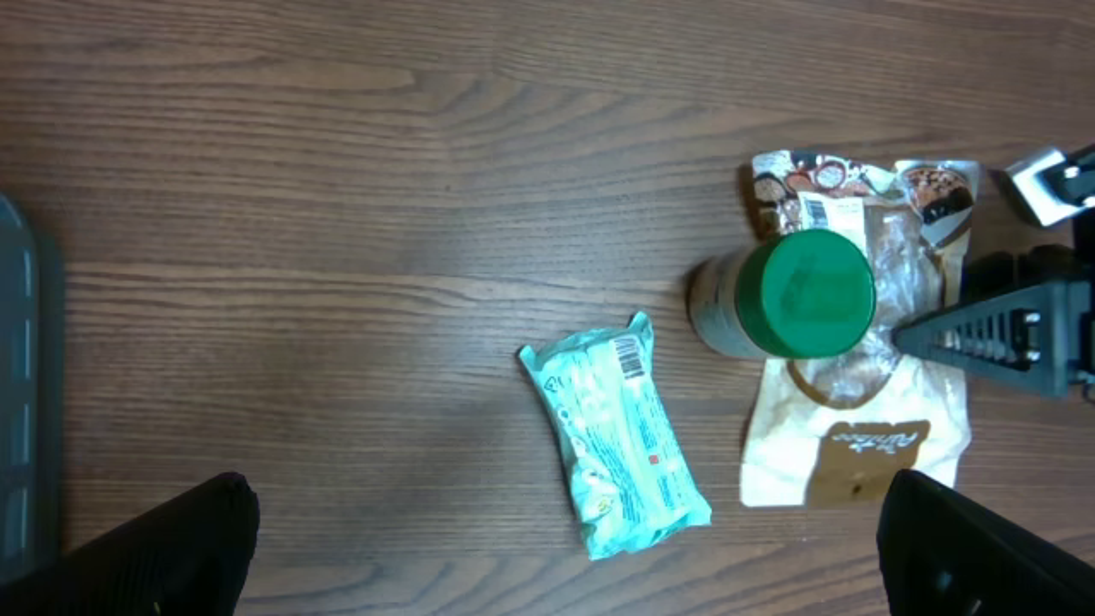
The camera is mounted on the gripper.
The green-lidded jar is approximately 58 mm in width.
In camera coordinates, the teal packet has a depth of 309 mm.
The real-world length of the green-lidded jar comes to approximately 98 mm.
